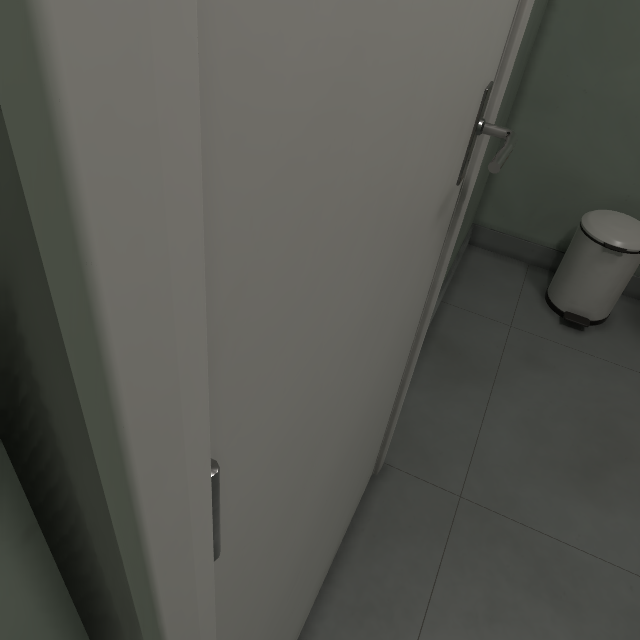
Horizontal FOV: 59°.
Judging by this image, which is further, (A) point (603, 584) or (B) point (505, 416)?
(B) point (505, 416)

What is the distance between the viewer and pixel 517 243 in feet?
7.86

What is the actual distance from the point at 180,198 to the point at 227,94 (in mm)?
50

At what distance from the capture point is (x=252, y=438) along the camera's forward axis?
0.34 m

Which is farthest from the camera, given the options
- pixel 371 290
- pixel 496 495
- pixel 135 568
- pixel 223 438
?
pixel 496 495

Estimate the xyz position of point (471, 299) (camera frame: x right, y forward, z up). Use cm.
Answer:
(59.1, 219.7, 8.0)

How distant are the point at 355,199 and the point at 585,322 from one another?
1990 mm

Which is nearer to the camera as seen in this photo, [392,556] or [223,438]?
[223,438]

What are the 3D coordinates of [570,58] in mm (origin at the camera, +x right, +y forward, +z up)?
(862, 1936, 899)

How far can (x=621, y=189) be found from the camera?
2.11m

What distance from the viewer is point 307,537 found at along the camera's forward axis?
2.470 ft

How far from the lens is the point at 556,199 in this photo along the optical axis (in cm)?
223.3

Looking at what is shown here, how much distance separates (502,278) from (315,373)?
2047 mm

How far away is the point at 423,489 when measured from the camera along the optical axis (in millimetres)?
1540

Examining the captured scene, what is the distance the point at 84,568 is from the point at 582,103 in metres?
2.18

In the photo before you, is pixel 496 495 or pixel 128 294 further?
pixel 496 495

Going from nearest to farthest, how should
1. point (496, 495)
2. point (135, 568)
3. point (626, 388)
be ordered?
point (135, 568) < point (496, 495) < point (626, 388)

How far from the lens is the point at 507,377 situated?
1.90 metres

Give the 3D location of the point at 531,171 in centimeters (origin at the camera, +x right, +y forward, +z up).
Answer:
(83.1, 221.1, 58.3)

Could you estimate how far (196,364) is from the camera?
194mm

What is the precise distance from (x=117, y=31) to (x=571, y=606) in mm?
1581

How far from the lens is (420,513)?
1485mm

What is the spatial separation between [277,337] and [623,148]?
2.14 meters
